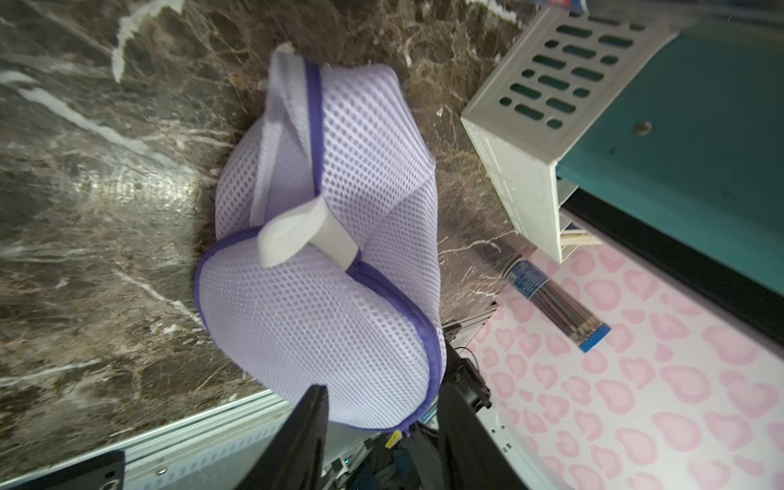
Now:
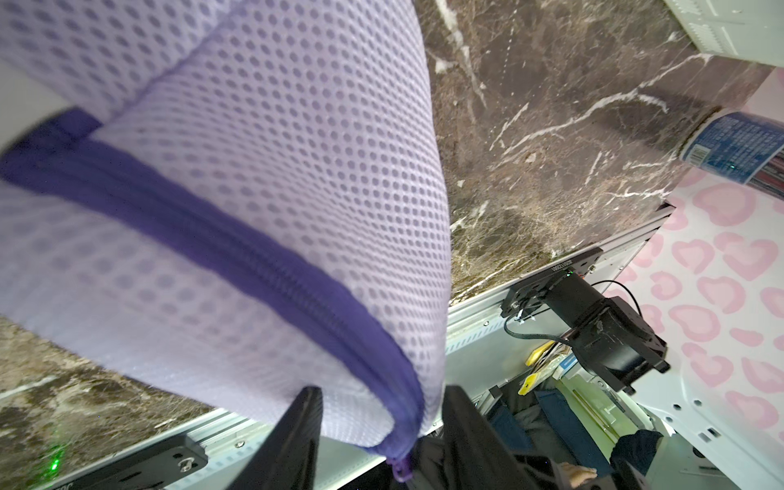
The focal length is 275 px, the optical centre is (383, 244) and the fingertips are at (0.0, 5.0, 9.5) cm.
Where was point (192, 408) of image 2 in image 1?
[155, 417]
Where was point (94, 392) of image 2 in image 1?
[108, 382]
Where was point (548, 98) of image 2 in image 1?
[456, 235]
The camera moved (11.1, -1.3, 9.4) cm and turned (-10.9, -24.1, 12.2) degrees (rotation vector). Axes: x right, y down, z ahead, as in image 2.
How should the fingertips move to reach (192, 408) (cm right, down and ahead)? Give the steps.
Match in image 1: (155, 417)
Lens distortion: small
Corrected for the turn = (155, 417) rotated by (10.9, 24.1, -12.2) degrees = (341, 350)
Shift in x = 341 - 192 = 149 px
Pixels from centre = 341 - 383 = -42 px
Depth = (focal length * move right - pixels from centre * move ahead) / shift = (275 * 11.1 - (-42) * 9.4) / 149 = (3052.5 - (-394.8)) / 149 = 3447.3 / 149 = 23.1 cm
Right of the camera ~ -16.1 cm
Down from the camera ~ 12.9 cm
From the fingertips = (right, down, depth) - fingertips = (-16.1, 12.9, 23.1) - (0.0, 5.0, 9.5) = (-16.1, 7.9, 13.6) cm
If I closed now, would that point be between the fingertips? no
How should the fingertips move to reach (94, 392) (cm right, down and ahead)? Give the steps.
Match in image 1: (108, 382)
Lens distortion: small
Corrected for the turn = (108, 382) rotated by (10.9, 24.1, -12.2) degrees = (306, 327)
Shift in x = 306 - 94 = 212 px
Pixels from centre = 306 - 383 = -77 px
Depth = (focal length * move right - pixels from centre * move ahead) / shift = (275 * 11.1 - (-77) * 9.4) / 212 = (3052.5 - (-723.8)) / 212 = 3776.3 / 212 = 17.8 cm
Right of the camera ~ -18.8 cm
Down from the camera ~ 9.0 cm
From the fingertips = (right, down, depth) - fingertips = (-18.8, 9.0, 17.8) - (0.0, 5.0, 9.5) = (-18.8, 4.0, 8.3) cm
If I closed now, would that point be between the fingertips? no
